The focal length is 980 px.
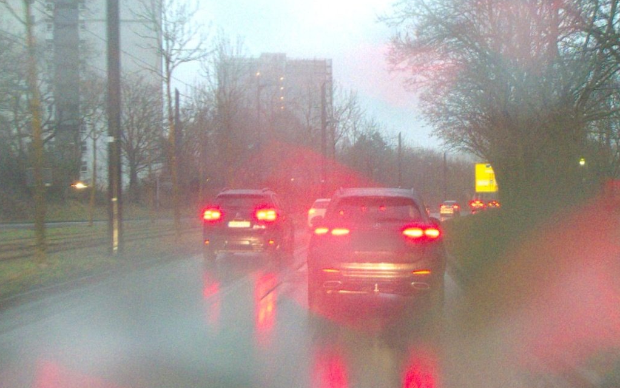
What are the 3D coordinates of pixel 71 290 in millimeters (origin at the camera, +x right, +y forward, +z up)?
(-3776, 15720, -1463)

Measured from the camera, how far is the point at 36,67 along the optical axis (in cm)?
1795

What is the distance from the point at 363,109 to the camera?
40.5 feet

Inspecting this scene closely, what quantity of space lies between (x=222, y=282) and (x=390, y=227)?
1048 cm

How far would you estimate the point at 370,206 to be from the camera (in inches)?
483

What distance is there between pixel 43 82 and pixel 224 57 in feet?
64.7

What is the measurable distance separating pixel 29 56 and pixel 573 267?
10.6 metres

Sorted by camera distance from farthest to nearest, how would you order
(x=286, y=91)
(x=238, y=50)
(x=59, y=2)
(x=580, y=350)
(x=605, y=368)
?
(x=286, y=91), (x=238, y=50), (x=59, y=2), (x=580, y=350), (x=605, y=368)

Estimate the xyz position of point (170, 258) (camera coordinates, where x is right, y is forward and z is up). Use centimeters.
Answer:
(-310, 2198, -137)

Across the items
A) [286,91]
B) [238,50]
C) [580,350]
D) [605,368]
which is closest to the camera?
[605,368]

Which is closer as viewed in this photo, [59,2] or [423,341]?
[423,341]

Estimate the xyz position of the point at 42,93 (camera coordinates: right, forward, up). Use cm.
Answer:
(-486, 1806, 174)

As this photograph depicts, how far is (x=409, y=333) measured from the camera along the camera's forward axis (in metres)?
12.2

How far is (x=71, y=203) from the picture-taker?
76.9 m

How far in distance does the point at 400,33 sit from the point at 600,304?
1928 centimetres

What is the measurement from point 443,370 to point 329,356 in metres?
1.42

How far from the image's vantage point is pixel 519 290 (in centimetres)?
1413

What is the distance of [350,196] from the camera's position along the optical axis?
12310mm

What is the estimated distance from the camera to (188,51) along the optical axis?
28.6 meters

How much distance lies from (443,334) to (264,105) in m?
36.8

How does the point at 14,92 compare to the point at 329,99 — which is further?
the point at 14,92

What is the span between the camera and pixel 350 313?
40.2 feet

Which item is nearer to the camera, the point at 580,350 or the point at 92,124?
the point at 580,350
